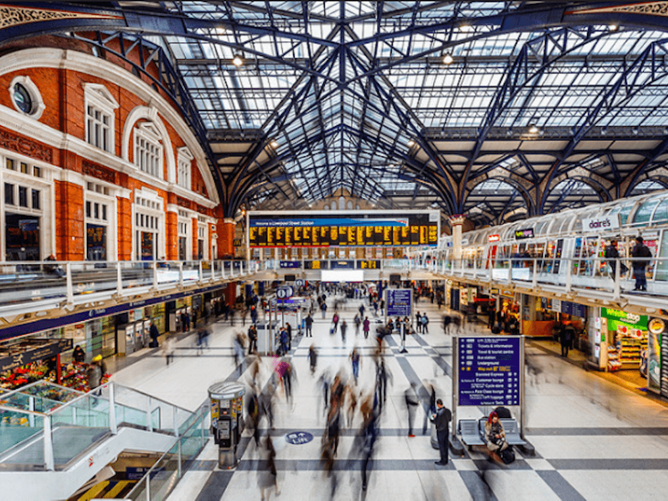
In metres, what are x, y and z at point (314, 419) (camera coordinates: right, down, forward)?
(-0.54, 4.72, 10.51)

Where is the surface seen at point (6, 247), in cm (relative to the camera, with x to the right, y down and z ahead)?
(-1089, -11, 1300)

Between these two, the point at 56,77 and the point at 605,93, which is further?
the point at 605,93

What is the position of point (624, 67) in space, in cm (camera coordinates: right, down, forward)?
(1638, -1030, 2029)

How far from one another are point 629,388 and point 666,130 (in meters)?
23.9

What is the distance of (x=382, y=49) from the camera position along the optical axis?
2220 cm

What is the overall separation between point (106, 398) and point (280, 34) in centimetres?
1366

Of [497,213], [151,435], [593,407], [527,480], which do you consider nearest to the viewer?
[527,480]

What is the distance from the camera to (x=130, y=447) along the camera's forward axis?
326 inches

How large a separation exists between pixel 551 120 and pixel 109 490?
30.9 m

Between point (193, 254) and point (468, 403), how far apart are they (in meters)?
23.7

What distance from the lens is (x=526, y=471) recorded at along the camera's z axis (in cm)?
776

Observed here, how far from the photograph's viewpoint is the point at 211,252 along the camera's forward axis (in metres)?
32.1

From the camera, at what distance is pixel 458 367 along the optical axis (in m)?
8.82

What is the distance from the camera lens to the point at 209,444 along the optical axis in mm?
9348

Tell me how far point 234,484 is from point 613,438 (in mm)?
9061

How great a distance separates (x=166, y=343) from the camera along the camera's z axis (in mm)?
20567

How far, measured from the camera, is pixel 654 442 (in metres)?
8.75

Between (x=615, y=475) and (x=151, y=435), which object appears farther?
(x=151, y=435)

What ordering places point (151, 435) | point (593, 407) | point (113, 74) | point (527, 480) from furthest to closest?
point (113, 74)
point (593, 407)
point (151, 435)
point (527, 480)

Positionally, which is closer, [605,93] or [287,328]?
[287,328]

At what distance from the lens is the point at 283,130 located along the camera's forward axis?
28108 mm

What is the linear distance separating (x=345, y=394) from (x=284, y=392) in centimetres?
202
